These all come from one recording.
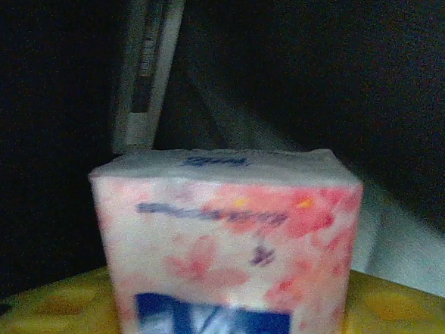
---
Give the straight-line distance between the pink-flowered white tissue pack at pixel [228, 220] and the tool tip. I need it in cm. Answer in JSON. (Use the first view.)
{"estimate_cm": 4.3}
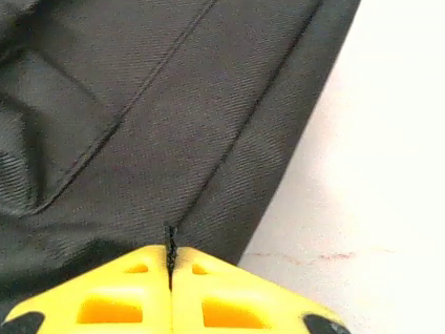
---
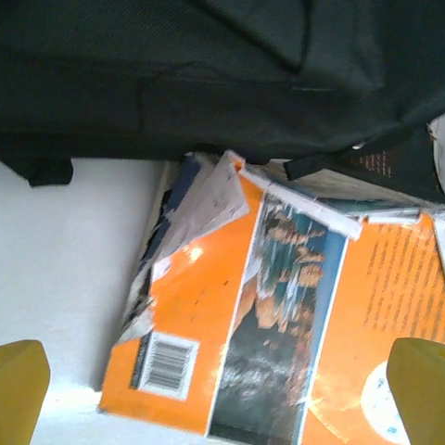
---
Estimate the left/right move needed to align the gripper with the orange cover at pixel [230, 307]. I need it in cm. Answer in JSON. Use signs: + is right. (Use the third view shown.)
{"right_cm": 0.8}
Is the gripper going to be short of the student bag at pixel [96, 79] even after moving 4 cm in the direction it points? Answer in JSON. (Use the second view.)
{"estimate": true}
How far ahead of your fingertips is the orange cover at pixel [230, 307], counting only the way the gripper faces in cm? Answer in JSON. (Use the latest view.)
{"estimate_cm": 9.0}
